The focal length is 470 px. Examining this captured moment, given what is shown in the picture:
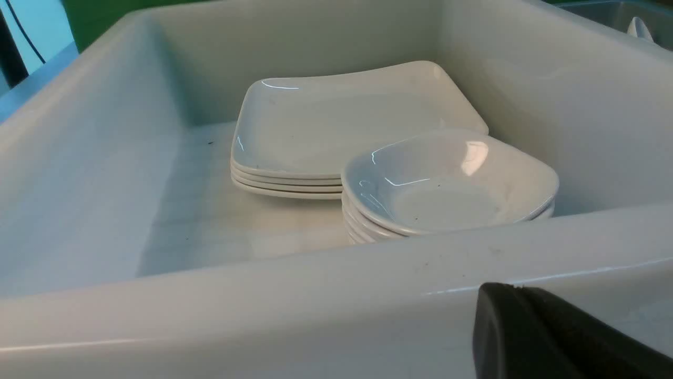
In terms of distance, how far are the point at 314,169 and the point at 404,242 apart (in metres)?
0.258

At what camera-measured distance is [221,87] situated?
58.3 cm

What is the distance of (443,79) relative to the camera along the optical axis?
522 millimetres

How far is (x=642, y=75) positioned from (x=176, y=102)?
1.510 ft

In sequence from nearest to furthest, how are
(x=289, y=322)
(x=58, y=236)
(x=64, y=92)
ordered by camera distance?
(x=289, y=322) < (x=58, y=236) < (x=64, y=92)

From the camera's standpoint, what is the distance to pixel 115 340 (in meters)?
0.131

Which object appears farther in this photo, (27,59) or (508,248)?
(27,59)

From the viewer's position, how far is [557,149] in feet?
1.192

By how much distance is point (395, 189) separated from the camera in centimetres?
31.7

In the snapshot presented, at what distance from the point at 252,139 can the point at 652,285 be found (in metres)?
0.356

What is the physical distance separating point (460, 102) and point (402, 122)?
61 mm

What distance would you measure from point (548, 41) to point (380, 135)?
0.524 ft

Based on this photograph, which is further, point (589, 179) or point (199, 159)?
point (199, 159)

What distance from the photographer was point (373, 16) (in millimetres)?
564

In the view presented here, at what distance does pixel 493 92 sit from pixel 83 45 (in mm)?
468

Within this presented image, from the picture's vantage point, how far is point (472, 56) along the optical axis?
1.654ft

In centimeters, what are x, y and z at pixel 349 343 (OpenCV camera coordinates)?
(0.3, 4.3, 13.9)

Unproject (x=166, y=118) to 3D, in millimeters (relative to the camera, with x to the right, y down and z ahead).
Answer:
(-184, -82, 508)

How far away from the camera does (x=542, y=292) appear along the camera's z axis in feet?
0.359

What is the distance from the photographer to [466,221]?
0.284 metres

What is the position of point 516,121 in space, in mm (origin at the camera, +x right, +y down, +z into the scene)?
(157, -66, 422)

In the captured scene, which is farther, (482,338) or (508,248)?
(508,248)

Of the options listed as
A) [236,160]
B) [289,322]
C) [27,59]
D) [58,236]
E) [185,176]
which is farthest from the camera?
[27,59]
